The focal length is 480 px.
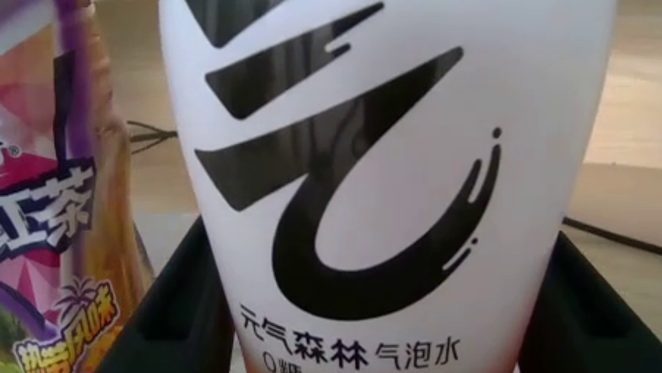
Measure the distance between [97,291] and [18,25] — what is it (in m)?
0.078

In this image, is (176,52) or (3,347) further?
(3,347)

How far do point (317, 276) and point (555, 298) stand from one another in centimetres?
4.6

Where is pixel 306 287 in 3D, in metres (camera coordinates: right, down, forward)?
(-0.003, 0.015, 0.070)

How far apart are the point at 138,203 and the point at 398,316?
0.394m

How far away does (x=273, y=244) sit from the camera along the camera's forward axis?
69 mm

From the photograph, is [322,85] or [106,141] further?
[106,141]

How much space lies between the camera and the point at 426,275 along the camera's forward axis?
0.221 ft

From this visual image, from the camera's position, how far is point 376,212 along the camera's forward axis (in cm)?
6.3

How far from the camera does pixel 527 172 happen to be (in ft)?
0.207

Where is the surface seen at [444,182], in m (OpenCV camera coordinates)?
(0.015, 0.000, 0.061)

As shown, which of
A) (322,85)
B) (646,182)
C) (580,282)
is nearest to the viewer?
(322,85)

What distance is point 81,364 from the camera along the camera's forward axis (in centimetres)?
14.7

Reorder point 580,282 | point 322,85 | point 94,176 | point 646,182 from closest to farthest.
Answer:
point 322,85
point 580,282
point 94,176
point 646,182

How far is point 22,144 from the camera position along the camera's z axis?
4.71 inches

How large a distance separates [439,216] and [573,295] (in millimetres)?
42

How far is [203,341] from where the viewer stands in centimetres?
7.9

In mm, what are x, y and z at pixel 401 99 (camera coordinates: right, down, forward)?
(8, -10, 56)

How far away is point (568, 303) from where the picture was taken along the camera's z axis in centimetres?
8.5

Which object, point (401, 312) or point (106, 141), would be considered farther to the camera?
point (106, 141)

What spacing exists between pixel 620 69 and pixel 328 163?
38.9cm

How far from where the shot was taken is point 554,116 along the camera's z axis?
0.198ft
